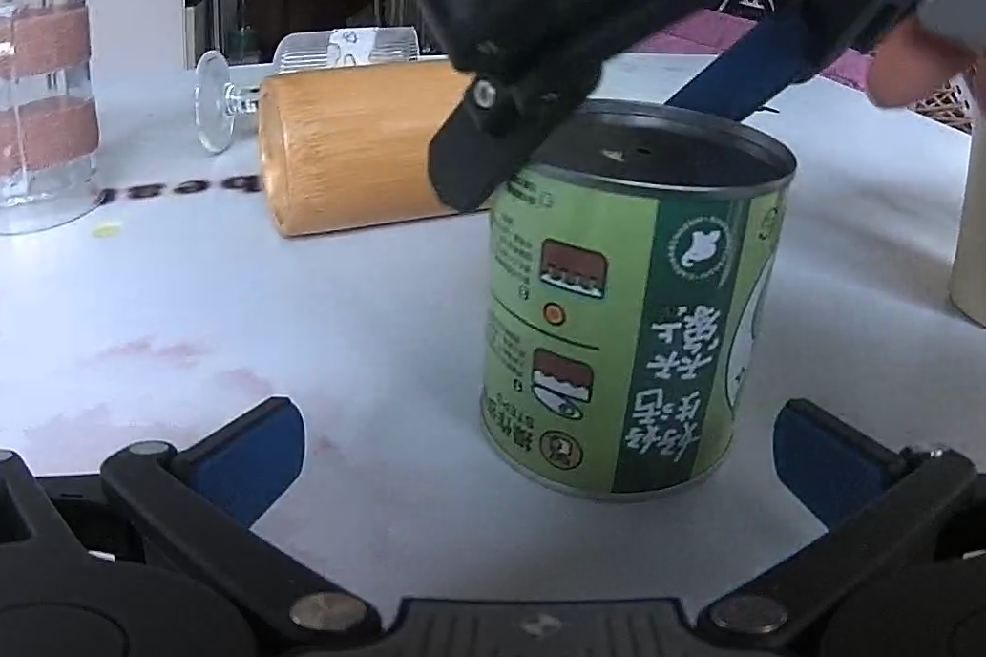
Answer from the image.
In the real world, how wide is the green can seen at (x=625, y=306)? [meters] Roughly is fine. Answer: 0.06 meters
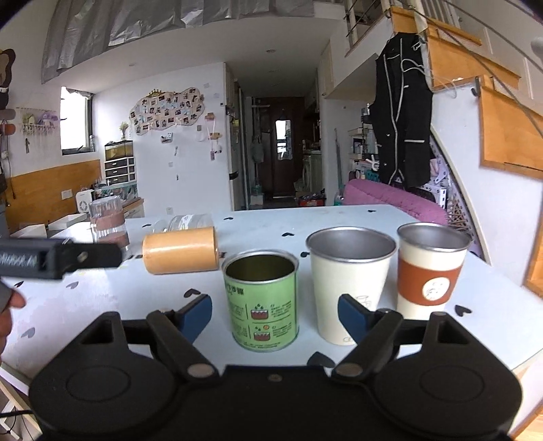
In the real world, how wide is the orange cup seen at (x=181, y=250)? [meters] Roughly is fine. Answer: 0.07 meters
